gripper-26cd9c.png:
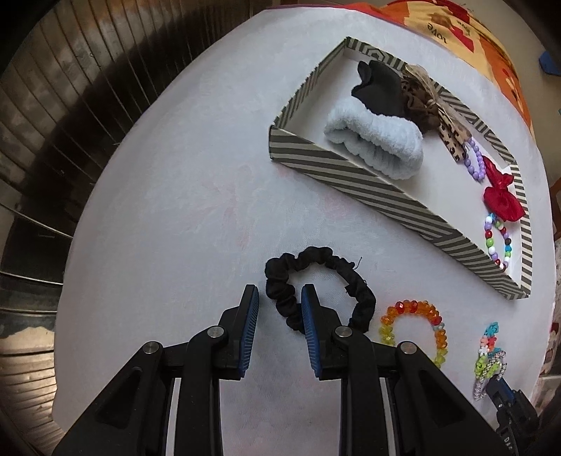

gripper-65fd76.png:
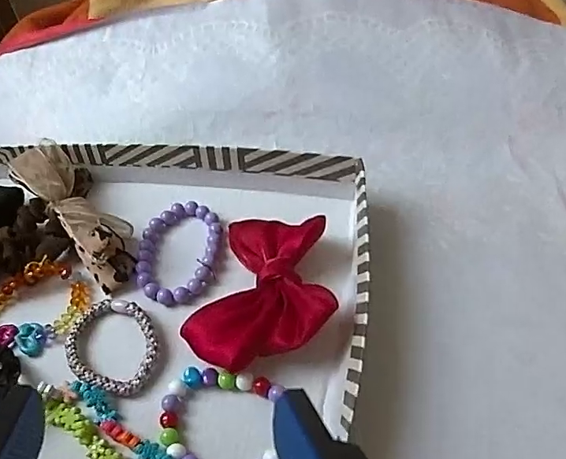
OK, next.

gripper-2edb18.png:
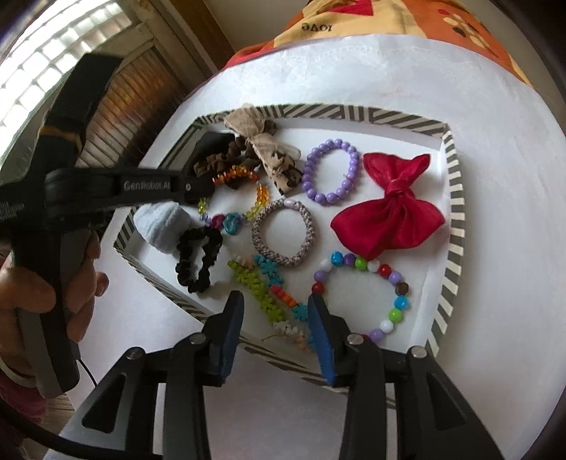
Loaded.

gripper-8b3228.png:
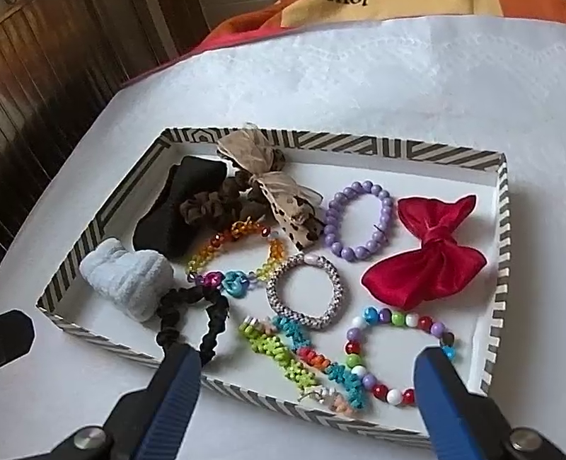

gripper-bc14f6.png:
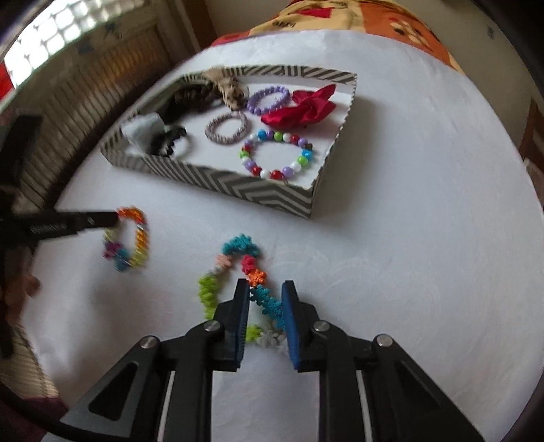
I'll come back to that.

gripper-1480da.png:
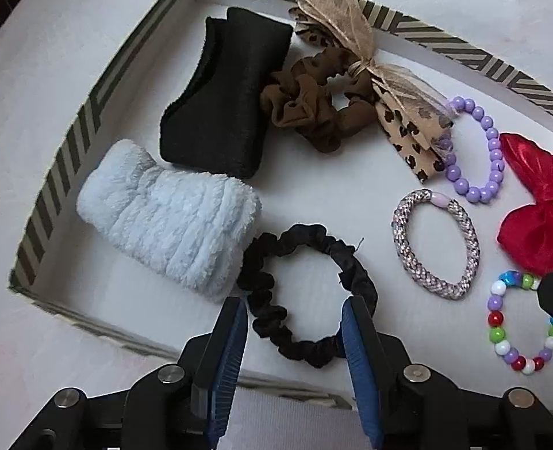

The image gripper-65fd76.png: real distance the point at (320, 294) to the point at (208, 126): 18.1cm
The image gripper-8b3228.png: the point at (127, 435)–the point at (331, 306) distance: 22.2cm
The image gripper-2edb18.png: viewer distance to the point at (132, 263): 20.7cm
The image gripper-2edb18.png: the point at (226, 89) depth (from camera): 30.2cm
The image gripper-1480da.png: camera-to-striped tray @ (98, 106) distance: 15.9cm
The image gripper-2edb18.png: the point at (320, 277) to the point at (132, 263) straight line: 20.0cm
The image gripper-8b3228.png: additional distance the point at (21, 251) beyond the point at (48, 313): 11.3cm
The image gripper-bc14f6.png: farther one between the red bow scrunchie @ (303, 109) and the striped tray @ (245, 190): the red bow scrunchie
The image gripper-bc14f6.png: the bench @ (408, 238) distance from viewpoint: 13.4cm
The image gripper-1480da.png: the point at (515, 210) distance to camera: 18.8cm
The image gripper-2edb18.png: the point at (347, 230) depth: 14.8cm
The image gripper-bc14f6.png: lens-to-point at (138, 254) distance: 16.7cm
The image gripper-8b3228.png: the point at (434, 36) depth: 40.6cm
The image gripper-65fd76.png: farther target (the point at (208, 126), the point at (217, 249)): the point at (208, 126)
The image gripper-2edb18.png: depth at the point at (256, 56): 27.3cm
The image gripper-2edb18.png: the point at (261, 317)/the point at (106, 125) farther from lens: the point at (106, 125)
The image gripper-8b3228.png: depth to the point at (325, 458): 22.9cm
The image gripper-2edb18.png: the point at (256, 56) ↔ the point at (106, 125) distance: 36.6cm
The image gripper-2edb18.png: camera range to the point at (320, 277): 15.2cm
